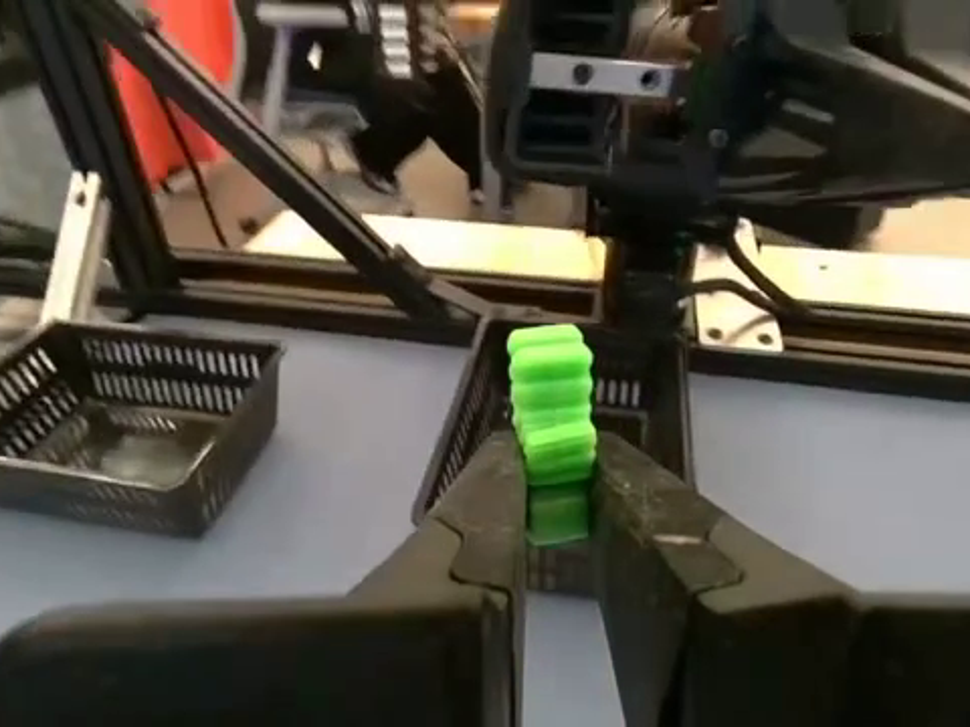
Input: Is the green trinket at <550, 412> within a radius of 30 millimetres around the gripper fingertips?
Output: yes
